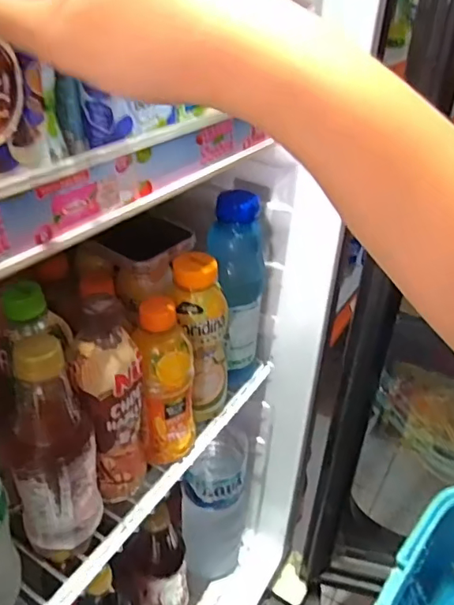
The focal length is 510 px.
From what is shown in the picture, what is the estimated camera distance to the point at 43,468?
35.2 centimetres

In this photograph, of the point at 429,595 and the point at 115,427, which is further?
the point at 429,595

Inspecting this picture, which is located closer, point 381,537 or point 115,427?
point 115,427

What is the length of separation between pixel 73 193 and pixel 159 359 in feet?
0.658

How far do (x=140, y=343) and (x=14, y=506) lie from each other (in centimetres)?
15.4

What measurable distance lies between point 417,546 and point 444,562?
164mm

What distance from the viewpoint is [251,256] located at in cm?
49.1

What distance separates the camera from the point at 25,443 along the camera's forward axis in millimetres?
352

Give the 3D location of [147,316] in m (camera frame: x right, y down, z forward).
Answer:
(-0.064, 0.011, 0.415)

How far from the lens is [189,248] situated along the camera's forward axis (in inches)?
18.41

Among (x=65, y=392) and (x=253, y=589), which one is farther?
(x=253, y=589)

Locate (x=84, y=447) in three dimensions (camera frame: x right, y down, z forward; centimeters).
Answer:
(-10.0, 10.2, 36.5)

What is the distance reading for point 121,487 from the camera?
44.3cm

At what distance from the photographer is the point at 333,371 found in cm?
58.1

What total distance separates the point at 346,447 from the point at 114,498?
0.296 meters

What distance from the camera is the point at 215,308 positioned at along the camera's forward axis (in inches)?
18.40

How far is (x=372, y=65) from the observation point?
0.173m

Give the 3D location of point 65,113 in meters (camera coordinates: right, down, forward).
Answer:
(-0.094, -0.111, 0.300)

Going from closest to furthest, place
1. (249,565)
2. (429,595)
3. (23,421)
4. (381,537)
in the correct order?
(23,421), (429,595), (249,565), (381,537)

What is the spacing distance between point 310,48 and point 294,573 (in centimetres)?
84.7

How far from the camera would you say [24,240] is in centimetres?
24.1

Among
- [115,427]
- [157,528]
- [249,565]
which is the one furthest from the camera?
[249,565]

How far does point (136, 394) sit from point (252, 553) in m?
0.534
